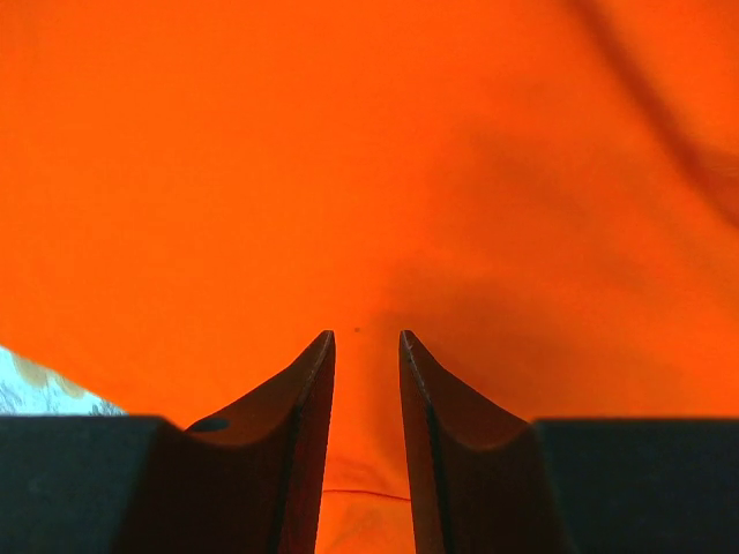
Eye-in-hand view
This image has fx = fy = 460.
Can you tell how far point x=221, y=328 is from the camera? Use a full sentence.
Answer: The distance from the camera to point x=221, y=328 is 22.5 cm.
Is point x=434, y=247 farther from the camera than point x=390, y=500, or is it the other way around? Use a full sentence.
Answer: When point x=434, y=247 and point x=390, y=500 are compared by camera distance, the farther is point x=390, y=500.
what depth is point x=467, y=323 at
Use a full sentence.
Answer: In this image, the depth of point x=467, y=323 is roughly 17.3 cm.
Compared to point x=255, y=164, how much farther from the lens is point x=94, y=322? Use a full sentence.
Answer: Relative to the camera, point x=94, y=322 is deeper than point x=255, y=164 by 6.9 cm.
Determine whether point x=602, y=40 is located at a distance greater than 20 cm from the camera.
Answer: No
